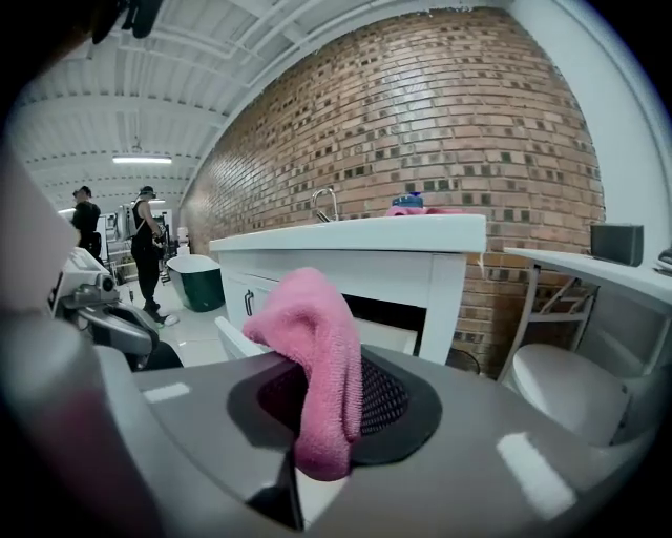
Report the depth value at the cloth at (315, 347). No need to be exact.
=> 0.07 m
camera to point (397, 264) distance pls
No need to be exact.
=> 0.26 m
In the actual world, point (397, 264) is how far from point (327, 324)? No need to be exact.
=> 0.21 m
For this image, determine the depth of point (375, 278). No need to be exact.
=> 0.28 m
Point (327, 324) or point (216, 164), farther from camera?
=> Point (216, 164)
